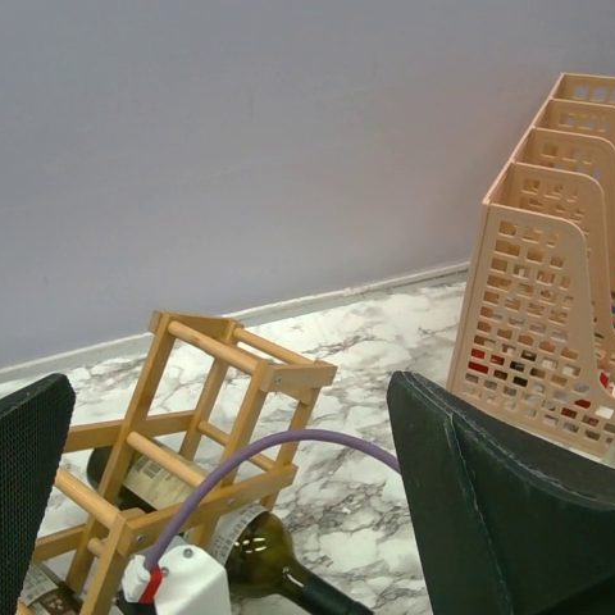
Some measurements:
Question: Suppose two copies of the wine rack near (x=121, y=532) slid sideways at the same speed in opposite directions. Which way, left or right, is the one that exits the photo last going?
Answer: right

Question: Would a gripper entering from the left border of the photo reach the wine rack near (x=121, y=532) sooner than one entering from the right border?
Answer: yes

